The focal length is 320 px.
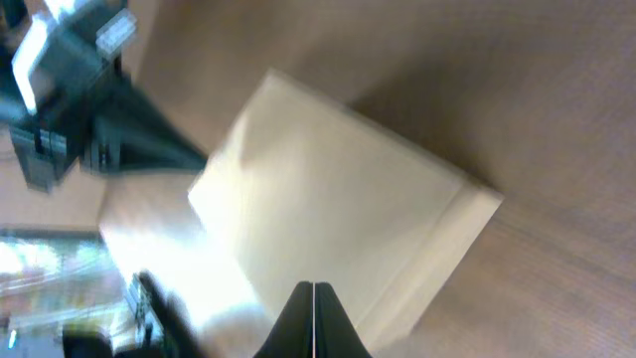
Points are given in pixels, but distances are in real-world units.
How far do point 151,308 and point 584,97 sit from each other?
605mm

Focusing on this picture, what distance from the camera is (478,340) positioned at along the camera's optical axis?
23.6 cm

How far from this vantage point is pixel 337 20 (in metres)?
0.38

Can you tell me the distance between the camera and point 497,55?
256mm

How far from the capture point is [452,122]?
0.27 metres

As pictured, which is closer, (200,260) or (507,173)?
(507,173)

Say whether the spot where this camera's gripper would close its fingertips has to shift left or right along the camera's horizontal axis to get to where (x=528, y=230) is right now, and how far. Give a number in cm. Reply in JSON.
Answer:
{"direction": "right", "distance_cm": 15.1}

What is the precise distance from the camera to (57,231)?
78.9cm

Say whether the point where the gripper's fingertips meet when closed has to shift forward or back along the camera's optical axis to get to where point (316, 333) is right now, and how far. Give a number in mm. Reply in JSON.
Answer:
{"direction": "back", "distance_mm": 27}

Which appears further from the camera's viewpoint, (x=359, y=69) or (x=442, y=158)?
(x=359, y=69)

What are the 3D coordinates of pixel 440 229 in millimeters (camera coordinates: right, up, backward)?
(65, -26, -166)

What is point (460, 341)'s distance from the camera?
24.4cm

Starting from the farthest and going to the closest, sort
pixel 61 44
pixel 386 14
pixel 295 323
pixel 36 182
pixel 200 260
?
pixel 200 260 > pixel 386 14 > pixel 36 182 > pixel 61 44 > pixel 295 323

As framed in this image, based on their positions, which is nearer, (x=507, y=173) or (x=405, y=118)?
(x=507, y=173)

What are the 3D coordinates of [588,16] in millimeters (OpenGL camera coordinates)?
(190, 112, -222)

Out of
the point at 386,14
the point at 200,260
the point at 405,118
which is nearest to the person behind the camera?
the point at 405,118

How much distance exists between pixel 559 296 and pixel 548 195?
0.220ft

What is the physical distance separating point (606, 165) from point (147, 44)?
88.7 centimetres

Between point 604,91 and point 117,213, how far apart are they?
858 mm

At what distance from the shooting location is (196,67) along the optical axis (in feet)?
1.95

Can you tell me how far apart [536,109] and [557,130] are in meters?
0.02

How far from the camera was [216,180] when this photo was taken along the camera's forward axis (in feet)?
0.93

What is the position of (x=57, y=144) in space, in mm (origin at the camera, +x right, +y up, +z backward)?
(-155, 20, -192)

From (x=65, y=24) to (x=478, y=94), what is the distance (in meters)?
0.28

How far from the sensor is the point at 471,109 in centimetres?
26.3

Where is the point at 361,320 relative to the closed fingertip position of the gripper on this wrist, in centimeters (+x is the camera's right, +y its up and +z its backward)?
(2.6, -4.4, -8.3)

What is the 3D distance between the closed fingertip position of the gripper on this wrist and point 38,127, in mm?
192
